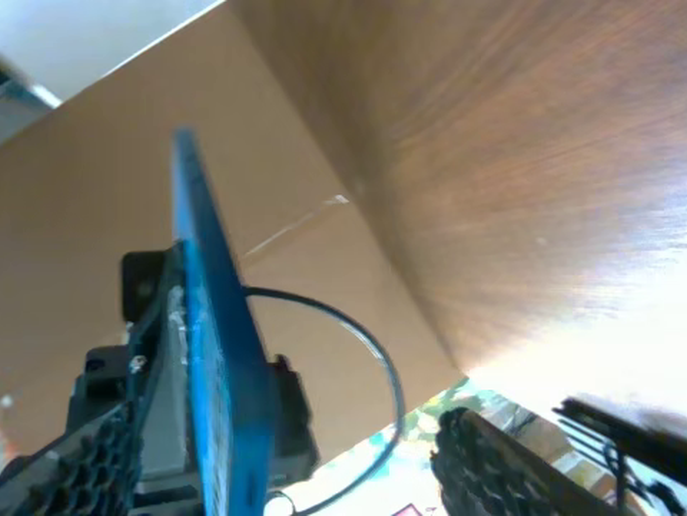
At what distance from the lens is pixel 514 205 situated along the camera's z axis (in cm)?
39.6

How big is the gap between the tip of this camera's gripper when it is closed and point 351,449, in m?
0.803

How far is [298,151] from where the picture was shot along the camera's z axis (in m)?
0.834

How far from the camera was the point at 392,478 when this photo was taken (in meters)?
2.381

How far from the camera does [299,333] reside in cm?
82.7

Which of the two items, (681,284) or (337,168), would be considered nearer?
(681,284)

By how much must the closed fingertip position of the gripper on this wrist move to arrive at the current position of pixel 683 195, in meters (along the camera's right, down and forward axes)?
(0.183, -0.067, 0.162)

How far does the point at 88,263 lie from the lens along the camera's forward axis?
793mm

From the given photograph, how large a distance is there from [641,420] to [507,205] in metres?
0.214

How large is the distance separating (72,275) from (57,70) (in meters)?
0.358

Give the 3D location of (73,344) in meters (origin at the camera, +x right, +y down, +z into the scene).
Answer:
(-0.488, 0.157, 0.790)

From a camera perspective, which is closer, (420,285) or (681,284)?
(681,284)

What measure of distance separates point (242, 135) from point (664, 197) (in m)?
0.687

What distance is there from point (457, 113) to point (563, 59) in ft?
0.414

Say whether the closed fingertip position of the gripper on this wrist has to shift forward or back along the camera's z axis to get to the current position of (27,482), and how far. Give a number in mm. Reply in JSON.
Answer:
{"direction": "back", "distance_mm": 35}

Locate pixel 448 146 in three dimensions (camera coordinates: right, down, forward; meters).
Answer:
(0.094, -0.101, 0.435)

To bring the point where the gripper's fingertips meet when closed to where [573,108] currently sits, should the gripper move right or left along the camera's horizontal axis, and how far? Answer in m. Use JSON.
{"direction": "right", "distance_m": 0.143}

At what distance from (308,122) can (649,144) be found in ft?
2.059

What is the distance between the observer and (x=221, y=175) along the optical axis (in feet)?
2.679

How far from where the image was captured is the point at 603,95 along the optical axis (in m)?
0.261

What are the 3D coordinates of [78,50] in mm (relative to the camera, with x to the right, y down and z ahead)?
(-443, -346, 728)

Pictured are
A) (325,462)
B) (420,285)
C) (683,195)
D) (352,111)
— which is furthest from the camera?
(325,462)

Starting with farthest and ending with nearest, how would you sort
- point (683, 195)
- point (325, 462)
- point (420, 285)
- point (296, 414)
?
point (325, 462), point (420, 285), point (683, 195), point (296, 414)

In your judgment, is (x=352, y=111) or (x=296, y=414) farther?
(x=352, y=111)

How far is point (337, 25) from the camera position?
491 millimetres

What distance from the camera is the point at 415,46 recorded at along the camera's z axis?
0.388 m

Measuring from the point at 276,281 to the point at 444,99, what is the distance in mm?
504
